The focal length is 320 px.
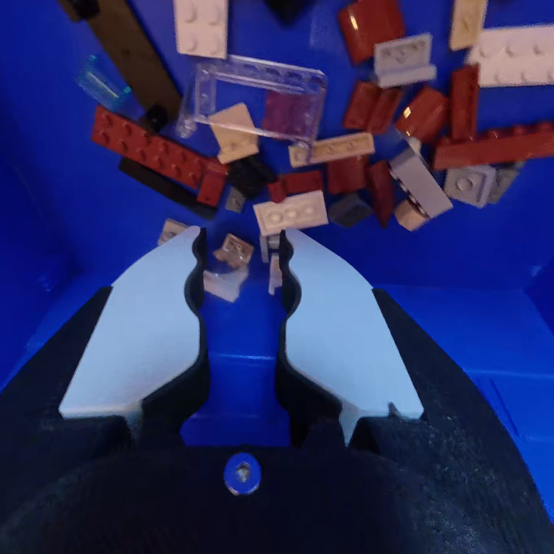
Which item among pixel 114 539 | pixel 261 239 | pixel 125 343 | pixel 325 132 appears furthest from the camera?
pixel 261 239

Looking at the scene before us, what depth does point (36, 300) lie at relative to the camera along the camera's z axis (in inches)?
6.30

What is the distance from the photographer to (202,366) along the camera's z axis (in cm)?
7.3

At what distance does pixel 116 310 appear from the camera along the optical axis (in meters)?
0.082

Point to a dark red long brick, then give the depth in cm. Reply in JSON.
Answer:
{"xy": [508, 144], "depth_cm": 12.4}

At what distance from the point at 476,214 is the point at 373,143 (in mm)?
63

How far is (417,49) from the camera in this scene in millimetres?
101

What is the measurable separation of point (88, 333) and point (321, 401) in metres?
0.056

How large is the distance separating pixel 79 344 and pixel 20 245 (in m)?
0.113

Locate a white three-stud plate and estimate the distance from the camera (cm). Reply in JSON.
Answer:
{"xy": [290, 212], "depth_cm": 15.1}

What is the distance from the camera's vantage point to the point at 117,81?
11.1 cm

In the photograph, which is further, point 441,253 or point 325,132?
point 441,253

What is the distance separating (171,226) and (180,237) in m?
0.050

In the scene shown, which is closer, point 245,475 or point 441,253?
point 245,475

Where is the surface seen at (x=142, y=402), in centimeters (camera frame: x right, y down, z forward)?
(-2.7, 2.5, 6.3)

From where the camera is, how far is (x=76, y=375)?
66mm

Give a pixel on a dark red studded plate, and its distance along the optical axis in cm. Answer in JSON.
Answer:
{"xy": [151, 150], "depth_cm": 12.9}

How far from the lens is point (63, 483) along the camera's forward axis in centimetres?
4.8

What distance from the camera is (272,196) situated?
0.462 feet

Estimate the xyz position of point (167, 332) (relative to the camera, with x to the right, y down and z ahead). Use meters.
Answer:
(-0.027, 0.013, 0.078)
